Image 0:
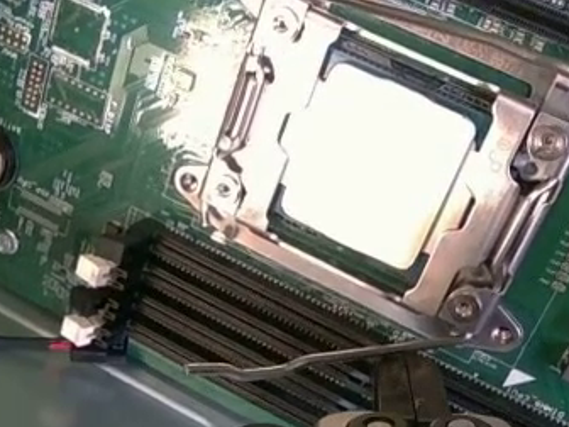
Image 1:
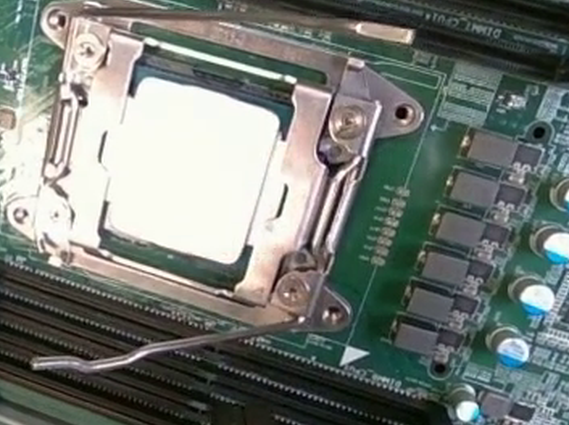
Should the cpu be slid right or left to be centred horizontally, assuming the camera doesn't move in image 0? left
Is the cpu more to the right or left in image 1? left
